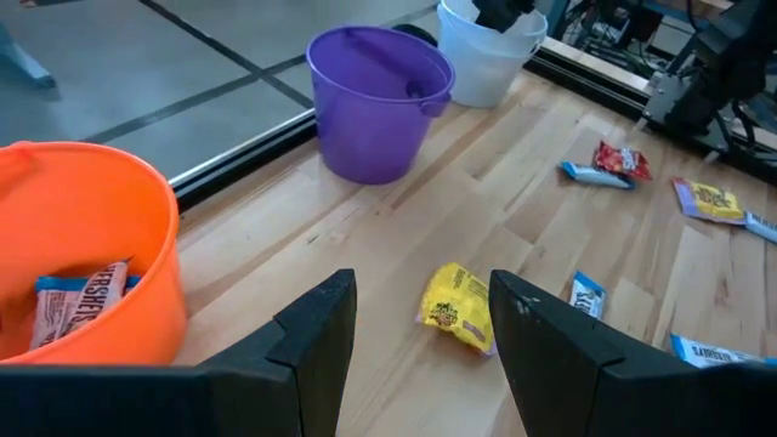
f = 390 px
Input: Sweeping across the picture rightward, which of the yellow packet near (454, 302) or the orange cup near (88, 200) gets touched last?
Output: the yellow packet
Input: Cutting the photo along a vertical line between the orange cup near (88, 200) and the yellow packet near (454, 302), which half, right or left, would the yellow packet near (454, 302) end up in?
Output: right
